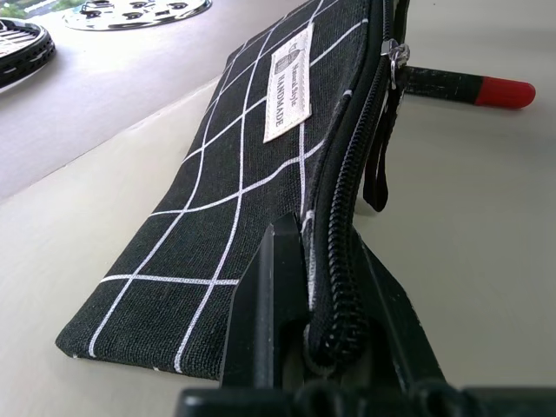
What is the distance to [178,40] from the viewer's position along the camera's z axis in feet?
1.121

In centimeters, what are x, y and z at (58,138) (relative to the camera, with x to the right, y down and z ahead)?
(-13.7, -4.5, 21.4)

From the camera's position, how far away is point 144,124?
8.73 inches

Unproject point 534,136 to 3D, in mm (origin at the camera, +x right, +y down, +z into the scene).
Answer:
(156, -44, 205)

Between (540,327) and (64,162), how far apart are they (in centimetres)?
23.7

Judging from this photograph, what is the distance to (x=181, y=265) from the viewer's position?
0.125 m

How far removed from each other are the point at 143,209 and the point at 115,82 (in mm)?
162

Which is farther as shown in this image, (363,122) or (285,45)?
(285,45)

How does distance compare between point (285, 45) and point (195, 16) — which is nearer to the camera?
point (285, 45)

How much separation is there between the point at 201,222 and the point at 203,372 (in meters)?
0.058

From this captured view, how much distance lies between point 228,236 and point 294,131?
4.4 centimetres

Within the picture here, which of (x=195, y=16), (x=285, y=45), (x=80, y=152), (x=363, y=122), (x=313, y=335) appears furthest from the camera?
(x=195, y=16)

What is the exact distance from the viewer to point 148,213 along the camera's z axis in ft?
0.528

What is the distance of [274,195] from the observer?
0.116 metres

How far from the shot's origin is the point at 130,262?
136 millimetres

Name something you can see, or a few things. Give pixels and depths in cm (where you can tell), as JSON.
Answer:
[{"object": "zipper", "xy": [347, 200], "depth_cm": 7.2}, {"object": "black pull strap", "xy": [378, 166]}, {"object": "white label", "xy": [288, 82], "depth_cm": 14.3}]

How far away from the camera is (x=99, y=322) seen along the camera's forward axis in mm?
118

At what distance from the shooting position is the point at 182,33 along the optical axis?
35.8 cm
